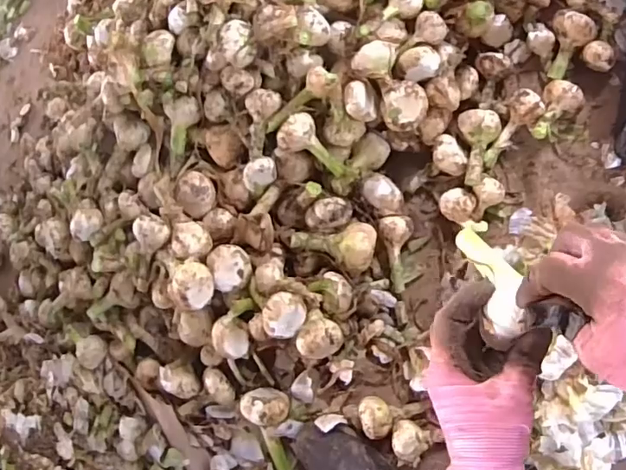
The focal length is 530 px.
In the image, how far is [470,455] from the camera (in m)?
0.311

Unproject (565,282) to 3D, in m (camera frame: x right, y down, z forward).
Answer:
(0.140, 0.028, 0.273)

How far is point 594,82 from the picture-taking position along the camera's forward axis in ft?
2.160

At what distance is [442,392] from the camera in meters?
0.332

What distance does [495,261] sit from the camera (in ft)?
1.227

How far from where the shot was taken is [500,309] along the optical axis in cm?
33.8

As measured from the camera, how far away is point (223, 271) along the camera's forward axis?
2.225ft

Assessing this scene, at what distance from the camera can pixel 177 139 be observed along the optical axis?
28.76 inches

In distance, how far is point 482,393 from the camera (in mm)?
317

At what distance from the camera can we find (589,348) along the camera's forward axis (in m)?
0.270
